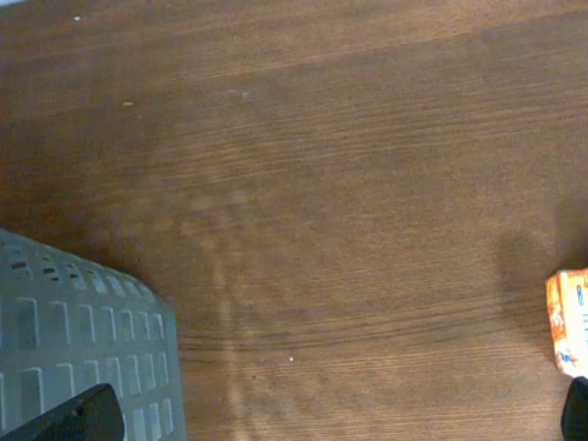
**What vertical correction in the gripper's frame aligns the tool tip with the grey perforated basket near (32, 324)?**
5.9 cm down

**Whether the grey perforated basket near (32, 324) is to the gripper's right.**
no

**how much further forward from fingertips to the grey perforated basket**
11.1 cm

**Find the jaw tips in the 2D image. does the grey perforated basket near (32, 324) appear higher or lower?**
higher

